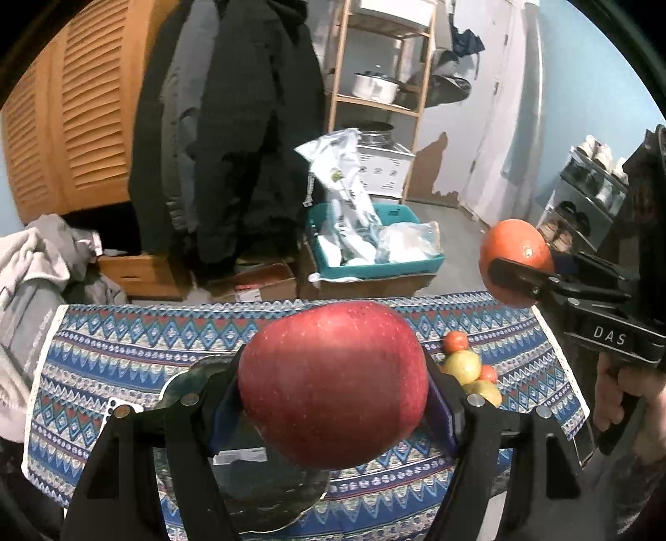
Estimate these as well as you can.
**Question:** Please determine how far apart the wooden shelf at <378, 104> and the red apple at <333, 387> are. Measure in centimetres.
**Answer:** 81.9 cm

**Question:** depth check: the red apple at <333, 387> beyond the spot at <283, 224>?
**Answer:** no

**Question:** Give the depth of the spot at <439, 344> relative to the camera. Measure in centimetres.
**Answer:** 43.9 cm

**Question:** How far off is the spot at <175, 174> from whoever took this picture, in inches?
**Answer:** 17.7 in

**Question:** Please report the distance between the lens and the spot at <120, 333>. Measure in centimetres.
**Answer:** 33.0 cm

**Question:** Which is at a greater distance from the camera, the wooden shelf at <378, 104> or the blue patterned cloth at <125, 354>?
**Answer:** the wooden shelf

